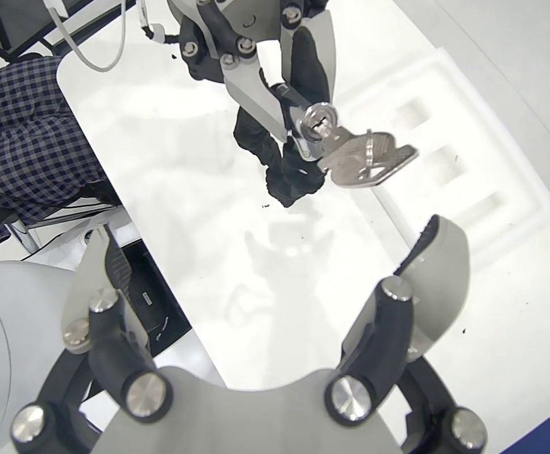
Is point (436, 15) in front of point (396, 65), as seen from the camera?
no

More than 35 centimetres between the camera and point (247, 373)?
yes

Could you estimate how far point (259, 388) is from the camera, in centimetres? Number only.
44.3

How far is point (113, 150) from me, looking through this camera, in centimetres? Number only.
46.4

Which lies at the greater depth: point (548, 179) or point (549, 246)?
point (548, 179)

